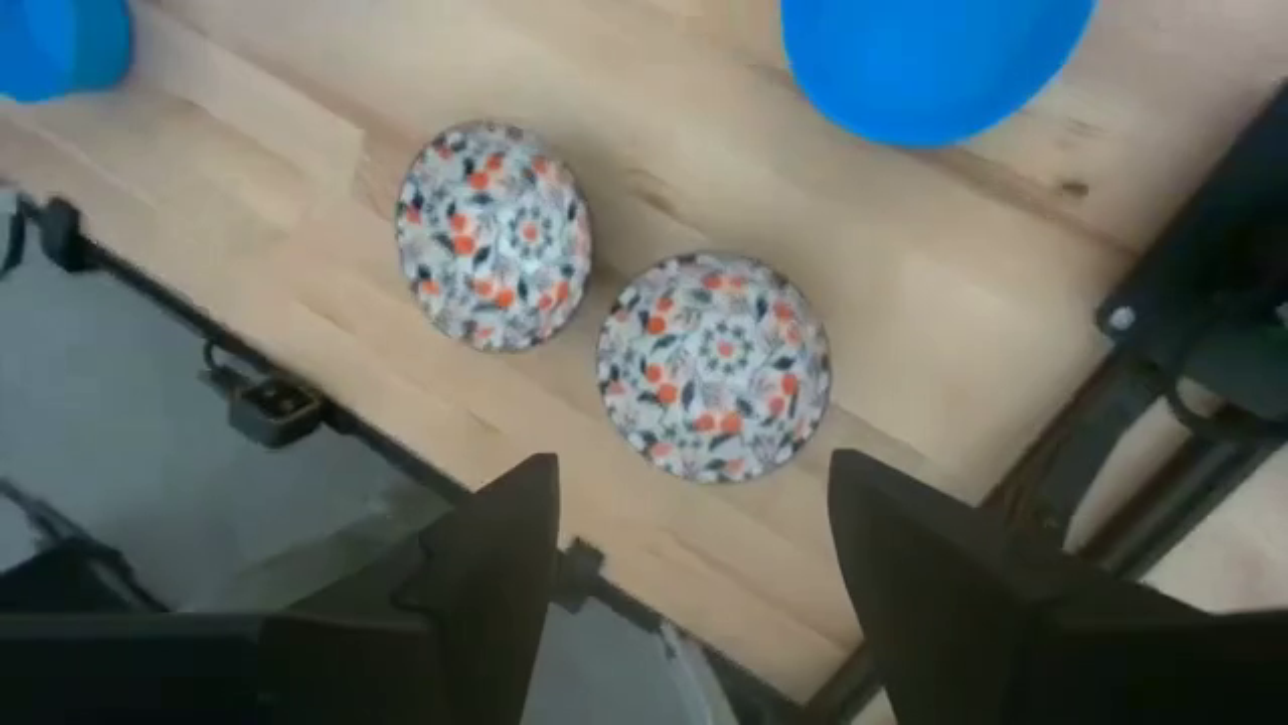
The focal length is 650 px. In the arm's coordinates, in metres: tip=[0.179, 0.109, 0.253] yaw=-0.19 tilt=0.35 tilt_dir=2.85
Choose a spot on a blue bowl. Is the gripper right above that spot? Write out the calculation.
Blue bowl: at (914, 69)
Where the gripper would land: (830, 252)
Offset right in the image ≈ 0.031 m
Offset up in the image ≈ 0.088 m
Image right, in the arm's axes = (cos(yaw), sin(yaw)) = (cos(-0.19), sin(-0.19)) = (0.982, -0.189)
Image up, in the arm's axes = (-sin(yaw), cos(yaw)) = (0.189, 0.982)
Move = offset right · image right + offset up · image up = 0.031 · (0.982, -0.189) + 0.088 · (0.189, 0.982) = (0.047, 0.081) m
New position = tip + move = (0.179, 0.109) + (0.047, 0.081) = (0.226, 0.190) m
Length of the move = √(0.047² + 0.081²) = 0.094 m
Lined up (within 0.02 m)? 0.094 ≥ 0.02, so no
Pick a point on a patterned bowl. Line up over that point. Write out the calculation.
Patterned bowl: at (713, 339)
Where the gripper would land: (830, 252)
Offset right in the image ≈ -0.045 m
Offset up in the image ≈ -0.034 m
Image right, in the arm's axes = (cos(yaw), sin(yaw)) = (cos(-0.19), sin(-0.19)) = (0.982, -0.189)
Image up, in the arm's axes = (-sin(yaw), cos(yaw)) = (0.189, 0.982)
Move = offset right · image right + offset up · image up = -0.045 · (0.982, -0.189) + (-0.034) · (0.189, 0.982) = (-0.051, -0.025) m
New position = tip + move = (0.179, 0.109) + (-0.051, -0.025) = (0.128, 0.084) m
Length of the move = √((-0.051)² + (-0.025)²) = 0.057 m
Lined up before the move (within 0.02 m)? 0.057 ≥ 0.02, so no
